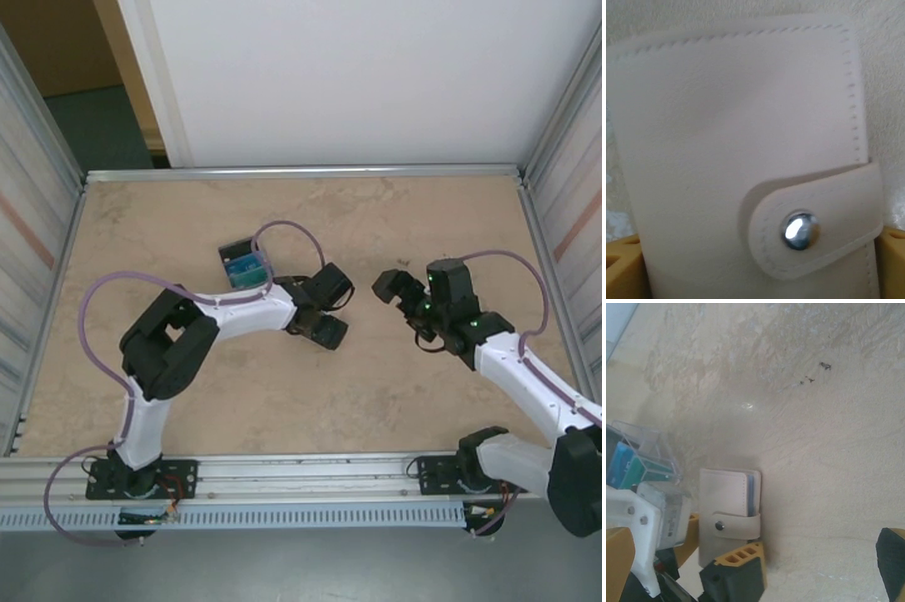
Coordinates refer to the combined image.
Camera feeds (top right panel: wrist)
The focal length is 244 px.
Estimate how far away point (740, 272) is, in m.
0.06
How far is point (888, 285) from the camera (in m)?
0.07
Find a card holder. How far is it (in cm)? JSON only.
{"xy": [733, 143], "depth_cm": 6.0}
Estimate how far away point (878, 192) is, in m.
0.07
